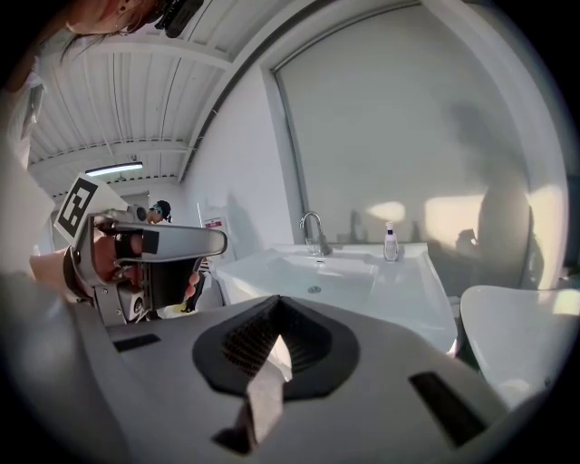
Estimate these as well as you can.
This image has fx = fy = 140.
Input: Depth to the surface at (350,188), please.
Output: It's about 2.4 ft away.
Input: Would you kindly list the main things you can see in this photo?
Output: I can see a sink with a tap, a bottle, a chair, gripper parts, a square printed marker, people and a ceiling light.
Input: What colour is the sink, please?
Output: The sink is white.
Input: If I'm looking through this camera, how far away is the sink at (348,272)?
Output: Depth: 1.9 ft.
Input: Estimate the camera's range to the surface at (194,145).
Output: Around 6.5 ft.
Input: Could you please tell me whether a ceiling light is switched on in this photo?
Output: Yes, it is on.
